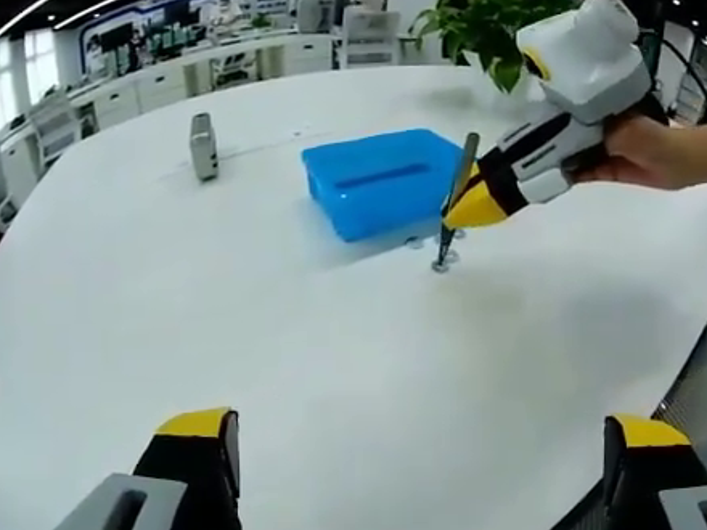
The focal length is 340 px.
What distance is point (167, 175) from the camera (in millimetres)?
457

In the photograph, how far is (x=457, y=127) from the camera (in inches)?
21.47

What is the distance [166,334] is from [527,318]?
0.289 m

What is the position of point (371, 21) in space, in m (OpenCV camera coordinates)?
(0.046, -1.944, 2.223)

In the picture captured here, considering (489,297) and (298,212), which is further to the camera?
(298,212)

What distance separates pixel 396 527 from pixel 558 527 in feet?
0.301

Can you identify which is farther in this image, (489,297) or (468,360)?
(489,297)

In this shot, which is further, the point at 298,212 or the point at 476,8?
the point at 476,8

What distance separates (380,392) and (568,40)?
241mm

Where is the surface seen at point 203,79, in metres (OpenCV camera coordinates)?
(-1.966, -2.187, 3.433)

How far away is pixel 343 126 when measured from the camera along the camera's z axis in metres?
0.553

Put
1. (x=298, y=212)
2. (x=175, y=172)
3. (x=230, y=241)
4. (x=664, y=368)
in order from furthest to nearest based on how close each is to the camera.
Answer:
(x=175, y=172) > (x=298, y=212) > (x=230, y=241) > (x=664, y=368)

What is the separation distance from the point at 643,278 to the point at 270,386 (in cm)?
35.6

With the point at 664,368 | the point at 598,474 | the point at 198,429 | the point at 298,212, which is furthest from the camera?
the point at 298,212

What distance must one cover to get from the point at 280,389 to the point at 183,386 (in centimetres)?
7.4

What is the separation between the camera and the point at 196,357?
0.228m

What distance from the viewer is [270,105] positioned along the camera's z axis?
2.261ft

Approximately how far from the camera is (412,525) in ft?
0.459

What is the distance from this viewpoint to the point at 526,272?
273mm

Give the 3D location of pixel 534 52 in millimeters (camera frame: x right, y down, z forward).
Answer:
(101, -128, 150)

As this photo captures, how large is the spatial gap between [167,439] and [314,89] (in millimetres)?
862

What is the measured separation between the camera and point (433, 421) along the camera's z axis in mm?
186

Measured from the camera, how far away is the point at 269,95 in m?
0.758
